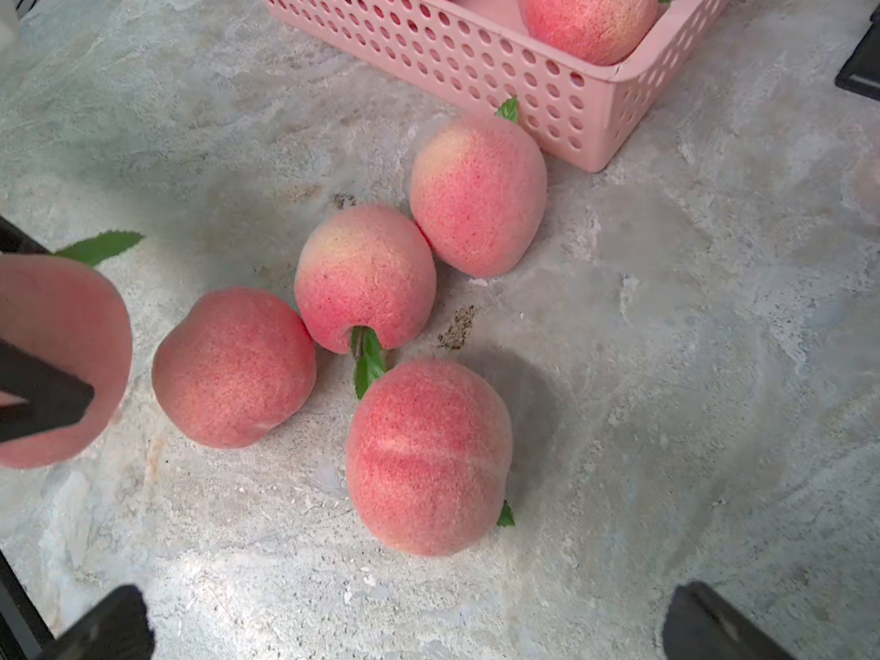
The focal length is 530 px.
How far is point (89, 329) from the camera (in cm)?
20.5
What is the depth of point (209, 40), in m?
0.463
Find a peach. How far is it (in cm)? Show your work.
Location: (429, 435)
Opposite edges: (347, 457), (510, 457)
Apparent size = 510 - 347 = 163 px
Real size ≈ 6.9 cm
Distance = focal length × real size / apparent size = 530 × 6.9 / 163 = 22.4 cm
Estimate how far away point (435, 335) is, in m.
0.299
